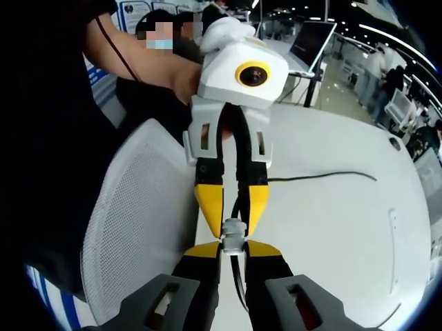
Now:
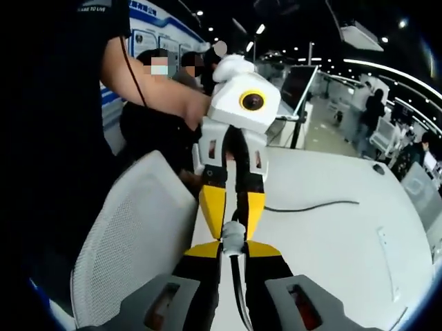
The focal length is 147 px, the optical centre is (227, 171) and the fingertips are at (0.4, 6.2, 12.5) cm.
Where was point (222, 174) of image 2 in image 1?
[218, 168]
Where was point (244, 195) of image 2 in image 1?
[245, 188]
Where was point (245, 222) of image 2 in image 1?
[246, 218]
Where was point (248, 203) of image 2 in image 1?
[249, 198]
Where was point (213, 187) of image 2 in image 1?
[208, 185]
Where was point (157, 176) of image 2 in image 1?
[155, 145]
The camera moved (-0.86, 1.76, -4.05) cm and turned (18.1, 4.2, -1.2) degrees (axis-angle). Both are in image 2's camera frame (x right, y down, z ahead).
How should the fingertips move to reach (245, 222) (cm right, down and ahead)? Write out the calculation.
Match in image 1: (246, 218)
Lens distortion: small
With the camera's turn undone = (246, 218) rotated by (-18.1, -4.2, 1.2) degrees = (236, 277)
Disparity in y = 277 − 222 = 55 px
Pixels from centre = 277 − 171 = 106 px
Depth = (focal length × move down − pixels from centre × move ahead) ÷ disparity = (147 × 1.76 − 106 × (-4.05)) ÷ 55 = (258.72 − (-429.3)) ÷ 55 = 688.02 ÷ 55 = 12.5 cm
Right of the camera ≈ 1.6 cm
Down from the camera ≈ 4.6 cm
Offset = (right, down, depth) − fingertips = (1.6, 4.6, 12.5) − (0.4, 6.2, 12.5) = (1.2, -1.6, 0.0) cm
Between the fingers? maybe
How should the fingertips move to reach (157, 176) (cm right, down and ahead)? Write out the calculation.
Match in image 1: (155, 145)
Lens distortion: small
With the camera's turn undone = (155, 145) rotated by (-18.1, -4.2, 1.2) degrees = (142, 190)
Disparity in x = 142 − 157 = -15 px
Pixels from centre = 142 − 227 = -85 px
Depth = (focal length × move right − pixels from centre × move ahead) ÷ disparity = (147 × (-0.86) − (-85) × (-4.05)) ÷ (-15) = (-126.42 − 344.25) ÷ (-15) = -470.67 ÷ (-15) = 31.4 cm
Right of the camera ≈ -16.5 cm
Down from the camera ≈ 1.1 cm
Offset = (right, down, depth) − fingertips = (-16.5, 1.1, 31.4) − (0.4, 6.2, 12.5) = (-16.9, -5.1, 18.9) cm
Between the fingers? no
